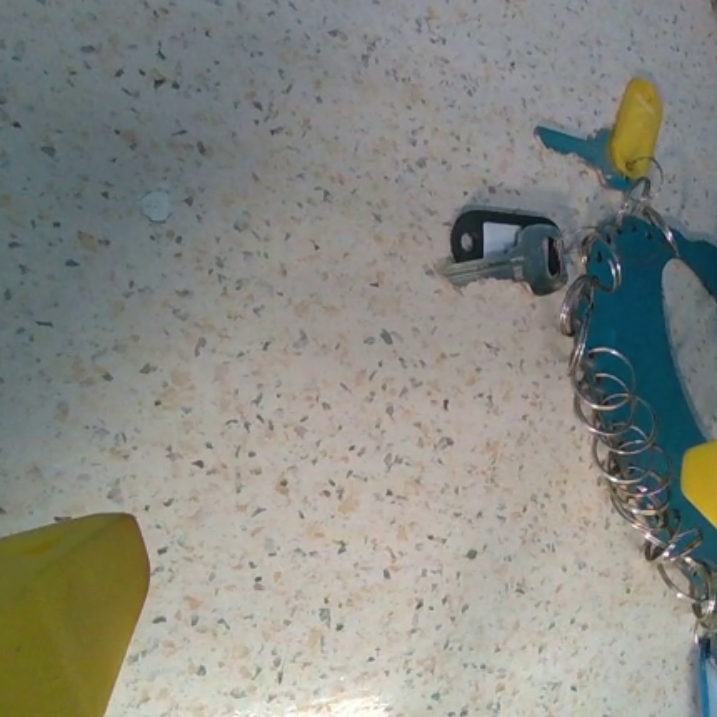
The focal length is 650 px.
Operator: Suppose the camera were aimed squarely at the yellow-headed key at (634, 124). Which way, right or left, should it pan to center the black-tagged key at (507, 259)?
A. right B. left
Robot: B
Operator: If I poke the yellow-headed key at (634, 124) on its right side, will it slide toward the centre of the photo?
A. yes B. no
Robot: A
